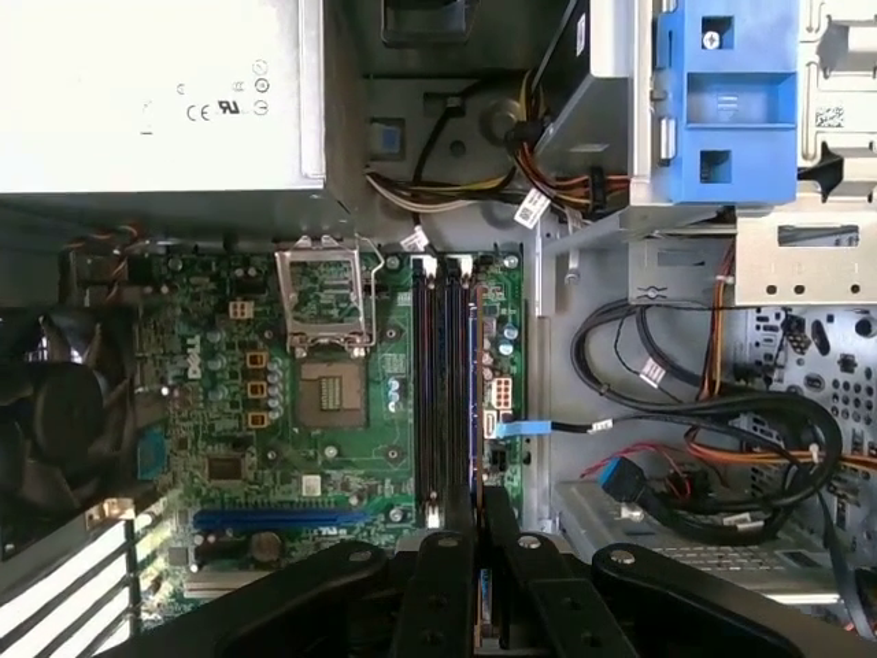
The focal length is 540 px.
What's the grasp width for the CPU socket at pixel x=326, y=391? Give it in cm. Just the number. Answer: 4.1
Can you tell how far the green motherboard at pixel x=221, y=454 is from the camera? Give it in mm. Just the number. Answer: 332
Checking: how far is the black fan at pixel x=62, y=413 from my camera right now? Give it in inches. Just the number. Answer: 9.0
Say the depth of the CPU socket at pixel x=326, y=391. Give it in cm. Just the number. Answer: 33.0
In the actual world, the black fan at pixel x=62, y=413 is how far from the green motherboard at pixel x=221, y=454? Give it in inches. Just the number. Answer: 4.5
